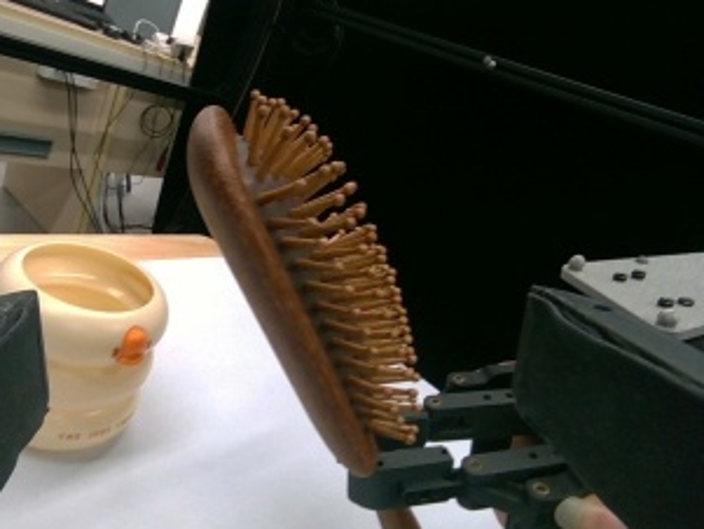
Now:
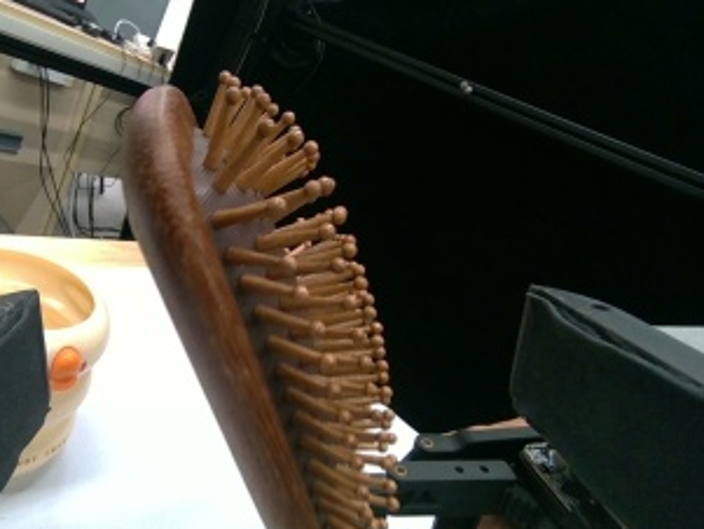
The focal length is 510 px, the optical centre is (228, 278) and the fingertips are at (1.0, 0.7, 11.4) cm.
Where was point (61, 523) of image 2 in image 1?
[137, 482]
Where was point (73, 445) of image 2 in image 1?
[141, 417]
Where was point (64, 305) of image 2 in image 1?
[122, 293]
